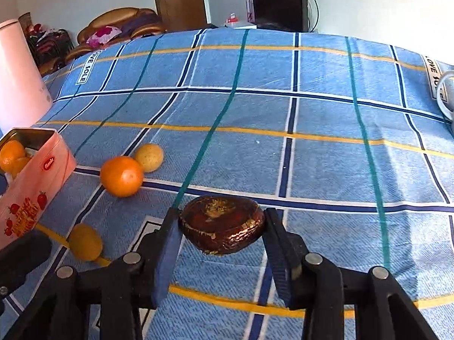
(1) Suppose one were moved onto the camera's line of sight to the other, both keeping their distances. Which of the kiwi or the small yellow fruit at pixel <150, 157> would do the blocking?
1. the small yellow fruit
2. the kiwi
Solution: 2
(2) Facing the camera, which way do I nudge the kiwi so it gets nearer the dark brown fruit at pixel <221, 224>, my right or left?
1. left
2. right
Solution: 1
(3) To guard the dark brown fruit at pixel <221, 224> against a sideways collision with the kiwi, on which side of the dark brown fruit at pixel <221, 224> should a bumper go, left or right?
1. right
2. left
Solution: 2
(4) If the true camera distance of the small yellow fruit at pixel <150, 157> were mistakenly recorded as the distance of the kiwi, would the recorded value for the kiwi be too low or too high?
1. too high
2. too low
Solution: 1
